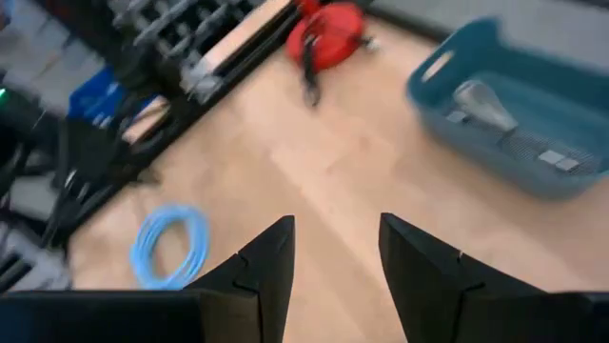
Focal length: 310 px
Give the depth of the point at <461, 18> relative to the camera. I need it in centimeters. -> 45.4 cm
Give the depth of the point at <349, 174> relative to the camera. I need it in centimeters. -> 42.2 cm
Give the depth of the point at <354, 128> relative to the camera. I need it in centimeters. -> 45.6 cm
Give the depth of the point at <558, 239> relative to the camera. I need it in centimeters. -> 29.2 cm
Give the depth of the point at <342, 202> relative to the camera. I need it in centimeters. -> 40.6 cm
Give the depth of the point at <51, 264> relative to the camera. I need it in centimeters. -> 55.0 cm
